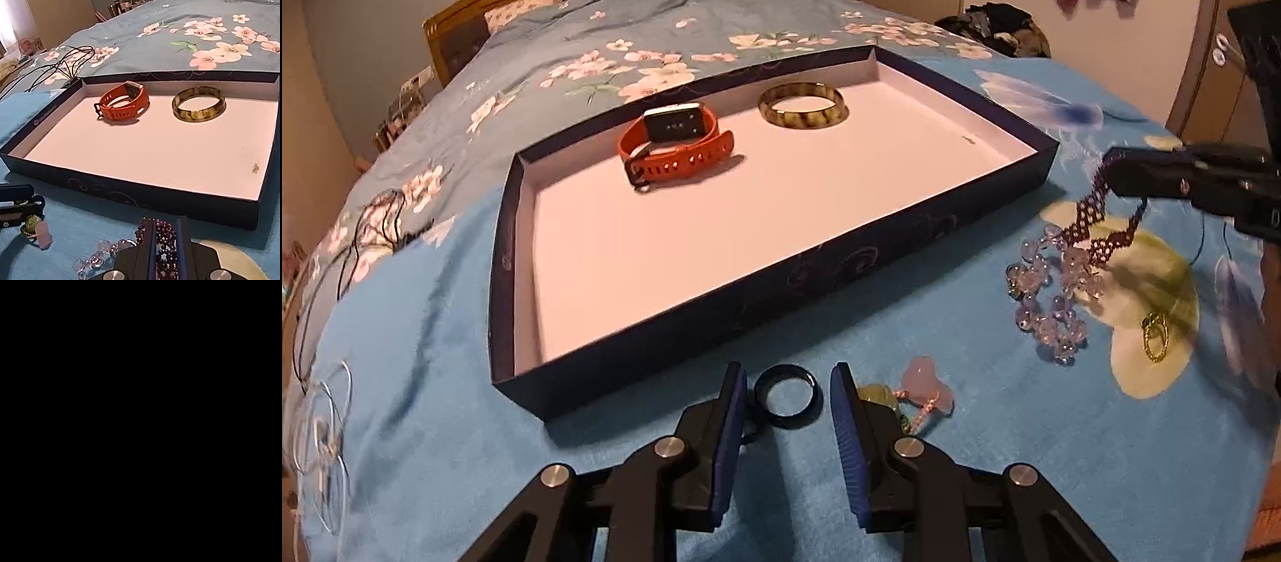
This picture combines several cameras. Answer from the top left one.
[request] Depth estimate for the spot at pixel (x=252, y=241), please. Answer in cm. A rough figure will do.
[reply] Looks like 15 cm.
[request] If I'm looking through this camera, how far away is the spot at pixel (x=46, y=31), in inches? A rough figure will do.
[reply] It's about 94 in away.
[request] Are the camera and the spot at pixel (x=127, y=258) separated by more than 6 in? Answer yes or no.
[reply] No.
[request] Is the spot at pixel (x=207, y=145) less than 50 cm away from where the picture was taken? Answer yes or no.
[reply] Yes.
